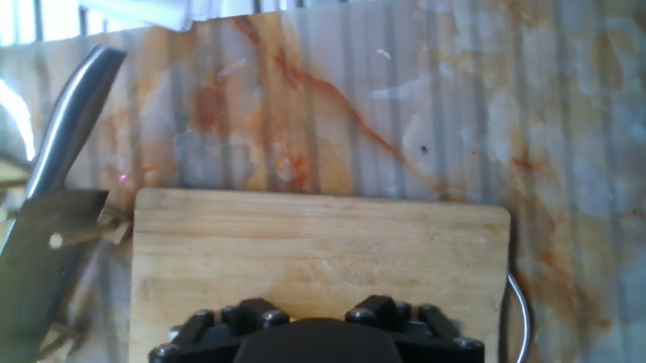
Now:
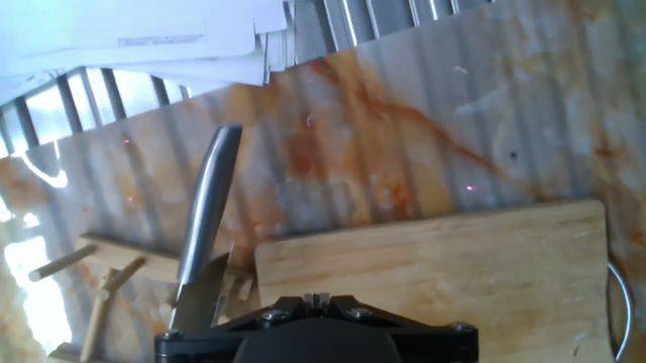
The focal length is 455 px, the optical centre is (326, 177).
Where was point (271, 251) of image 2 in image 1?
[152, 198]
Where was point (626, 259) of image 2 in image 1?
[532, 278]
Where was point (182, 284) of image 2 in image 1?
[27, 198]
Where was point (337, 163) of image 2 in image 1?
[242, 124]
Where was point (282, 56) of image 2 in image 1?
[205, 7]
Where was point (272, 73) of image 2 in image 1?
[193, 21]
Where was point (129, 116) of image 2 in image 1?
[46, 40]
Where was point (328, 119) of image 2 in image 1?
[241, 78]
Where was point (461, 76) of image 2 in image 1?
[383, 59]
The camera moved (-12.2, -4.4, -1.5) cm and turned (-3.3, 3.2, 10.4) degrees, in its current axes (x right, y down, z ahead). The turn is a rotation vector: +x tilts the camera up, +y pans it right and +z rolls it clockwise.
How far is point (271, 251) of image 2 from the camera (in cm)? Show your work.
Match in image 1: (152, 198)
Lens distortion: small
With the camera's turn undone = (152, 198) rotated by (3.3, -3.2, -10.4) degrees = (127, 206)
Shift in x = 127 - 271 = -144 px
Pixels from centre = 127 - 326 = -199 px
Depth = (focal length · move right - pixels from centre · move ahead) / shift = (455 · (-12.2) - (-199) · (-1.5)) / (-144) = (-5551 - 298.5) / (-144) = -5849.5 / (-144) = 40.6 cm
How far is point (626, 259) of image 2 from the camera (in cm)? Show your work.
Match in image 1: (532, 278)
Lens distortion: small
With the camera's turn undone = (532, 278) rotated by (3.3, -3.2, -10.4) degrees = (513, 214)
Shift in x = 513 - 626 = -113 px
Pixels from centre = 513 - 326 = 187 px
Depth = (focal length · move right - pixels from centre · move ahead) / shift = (455 · (-12.2) - 187 · (-1.5)) / (-113) = (-5551 - (-280.5)) / (-113) = -5270.5 / (-113) = 46.6 cm
